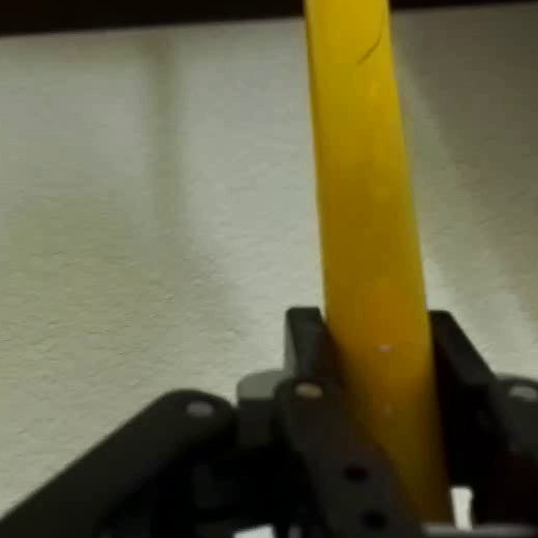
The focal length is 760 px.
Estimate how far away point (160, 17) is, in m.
0.817
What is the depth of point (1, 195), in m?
0.675
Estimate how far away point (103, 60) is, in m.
0.779
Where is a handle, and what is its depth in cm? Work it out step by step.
Position in the image: (365, 155)
Edges: (319, 215), (413, 205)
Span in pixels = sqrt((413 - 319)^2 + (215 - 205)^2) = 95 px
Real span: about 2.0 cm
Distance from the camera = focal length * real span / span in pixels = 760 * 2.0 / 95 = 16.0 cm
